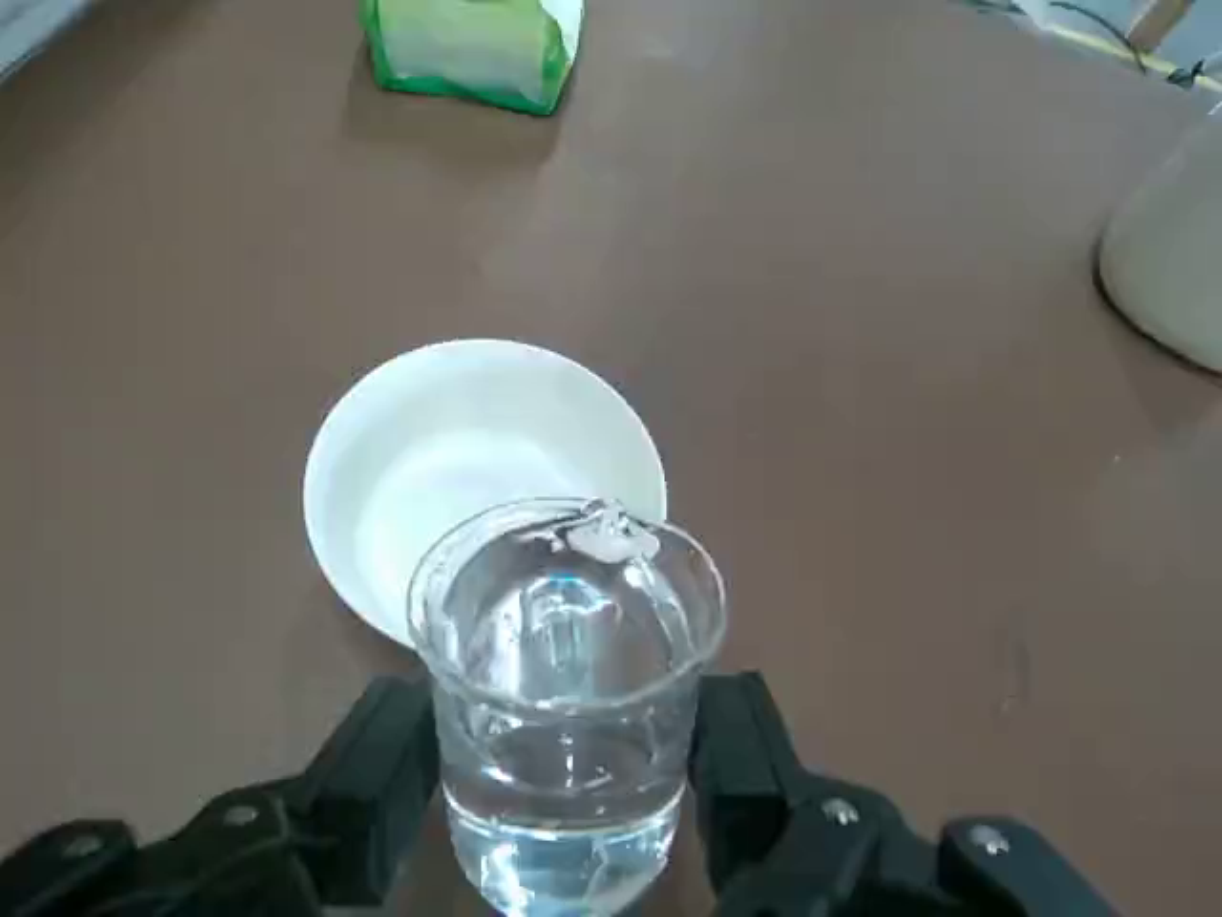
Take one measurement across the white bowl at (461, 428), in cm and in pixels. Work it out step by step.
Actual size ≈ 11.7 cm
Edges: (312, 544), (617, 395)
Size in the image = √((617 − 312)² + (544 − 395)²) = 339 px
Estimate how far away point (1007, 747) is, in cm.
28.9
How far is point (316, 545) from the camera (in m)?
0.23
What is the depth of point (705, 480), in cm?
31.9
